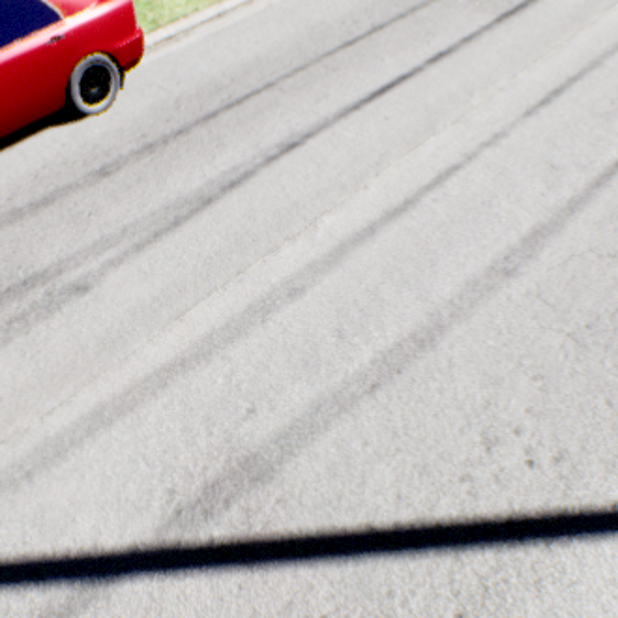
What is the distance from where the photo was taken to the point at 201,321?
4811 millimetres

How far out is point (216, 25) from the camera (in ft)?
29.7

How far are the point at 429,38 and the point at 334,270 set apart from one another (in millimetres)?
4912

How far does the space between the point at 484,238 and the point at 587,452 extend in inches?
84.5

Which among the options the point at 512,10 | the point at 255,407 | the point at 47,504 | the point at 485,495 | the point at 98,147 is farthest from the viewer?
the point at 512,10

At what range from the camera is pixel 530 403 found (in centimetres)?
443

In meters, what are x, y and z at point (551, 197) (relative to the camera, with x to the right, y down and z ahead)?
(2.21, -1.04, 6.12)

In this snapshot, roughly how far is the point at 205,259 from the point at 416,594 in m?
3.17

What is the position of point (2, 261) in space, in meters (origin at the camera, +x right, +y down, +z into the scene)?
(-2.86, -0.45, 5.22)

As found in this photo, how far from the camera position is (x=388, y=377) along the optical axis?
14.8ft

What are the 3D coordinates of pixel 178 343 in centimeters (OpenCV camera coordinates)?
(-105, 28, 463)

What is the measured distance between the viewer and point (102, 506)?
3.65 meters

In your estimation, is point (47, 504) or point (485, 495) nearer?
point (47, 504)

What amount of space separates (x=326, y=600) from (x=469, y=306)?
2.62 m

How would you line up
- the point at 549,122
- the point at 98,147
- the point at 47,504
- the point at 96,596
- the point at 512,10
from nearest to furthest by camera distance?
1. the point at 96,596
2. the point at 47,504
3. the point at 98,147
4. the point at 549,122
5. the point at 512,10

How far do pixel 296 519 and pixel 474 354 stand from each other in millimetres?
1892

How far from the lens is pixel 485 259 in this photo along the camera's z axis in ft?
17.9

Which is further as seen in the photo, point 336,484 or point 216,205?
point 216,205

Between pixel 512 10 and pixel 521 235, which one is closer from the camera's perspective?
pixel 521 235

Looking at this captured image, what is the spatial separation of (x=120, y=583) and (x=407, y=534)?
173cm

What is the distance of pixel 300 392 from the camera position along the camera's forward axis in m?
4.37

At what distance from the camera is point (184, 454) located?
3.95 metres

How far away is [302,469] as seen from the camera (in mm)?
3944
